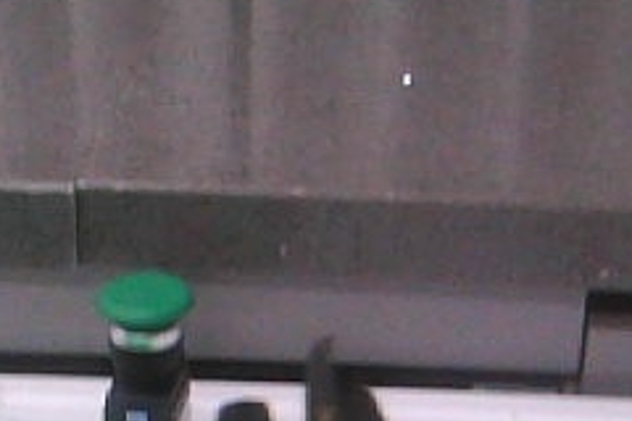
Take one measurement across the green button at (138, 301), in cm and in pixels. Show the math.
Physical size ~ 3.7 cm
Endpoints: (98, 301), (193, 301)
Size in pixels = 193 - 98 = 95 px
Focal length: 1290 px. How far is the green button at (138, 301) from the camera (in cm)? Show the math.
Distance = focal length * physical size / size in pixels = 1290 * 3.7 / 95 = 50.2 cm
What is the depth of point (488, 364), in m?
0.596
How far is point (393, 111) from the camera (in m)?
0.658
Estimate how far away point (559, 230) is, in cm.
55.1
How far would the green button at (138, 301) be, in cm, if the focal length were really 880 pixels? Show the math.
Distance = focal length * physical size / size in pixels = 880 * 3.7 / 95 = 34.3 cm
